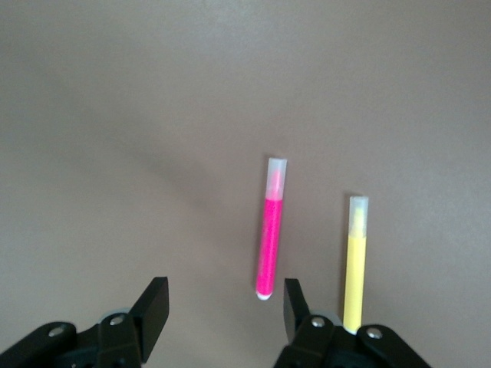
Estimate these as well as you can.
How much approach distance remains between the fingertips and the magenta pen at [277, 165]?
~3.9 inches

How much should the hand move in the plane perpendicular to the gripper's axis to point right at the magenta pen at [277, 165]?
right 1.5 inches, then up 2.6 inches

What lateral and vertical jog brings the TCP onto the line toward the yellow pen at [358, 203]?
right 4.2 inches, then up 1.3 inches

